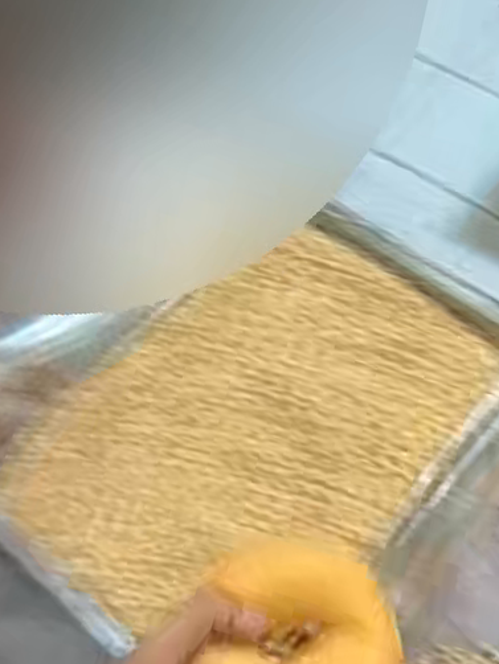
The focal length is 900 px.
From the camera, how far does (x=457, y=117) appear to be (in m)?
2.113

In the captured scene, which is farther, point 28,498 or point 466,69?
point 466,69

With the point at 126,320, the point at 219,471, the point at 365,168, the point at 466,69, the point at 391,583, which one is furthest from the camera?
the point at 466,69

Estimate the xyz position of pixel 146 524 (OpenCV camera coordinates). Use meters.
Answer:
(-0.075, 0.140, 0.672)

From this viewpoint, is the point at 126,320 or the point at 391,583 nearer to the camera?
the point at 391,583

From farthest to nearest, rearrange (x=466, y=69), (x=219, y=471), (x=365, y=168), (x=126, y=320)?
1. (x=466, y=69)
2. (x=365, y=168)
3. (x=126, y=320)
4. (x=219, y=471)

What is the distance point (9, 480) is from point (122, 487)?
0.280ft

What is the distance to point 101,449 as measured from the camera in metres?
0.709

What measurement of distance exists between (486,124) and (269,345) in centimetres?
153.4

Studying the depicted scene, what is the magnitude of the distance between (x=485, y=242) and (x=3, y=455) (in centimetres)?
124.3

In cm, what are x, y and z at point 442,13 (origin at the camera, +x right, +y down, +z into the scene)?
(45.2, -74.3, 204.5)

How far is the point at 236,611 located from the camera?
43.8cm

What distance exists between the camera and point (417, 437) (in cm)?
68.5

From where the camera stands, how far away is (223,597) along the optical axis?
0.439 meters

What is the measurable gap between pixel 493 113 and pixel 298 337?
1521mm

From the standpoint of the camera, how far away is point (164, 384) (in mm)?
741

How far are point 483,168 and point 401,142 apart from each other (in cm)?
20.8

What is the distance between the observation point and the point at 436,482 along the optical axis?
66.3 centimetres

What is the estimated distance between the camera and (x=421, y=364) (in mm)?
728

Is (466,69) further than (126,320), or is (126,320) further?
(466,69)

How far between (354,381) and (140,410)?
17.2 cm

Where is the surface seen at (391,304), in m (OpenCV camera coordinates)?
(0.120, -0.023, 0.759)

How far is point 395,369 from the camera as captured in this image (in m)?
0.728
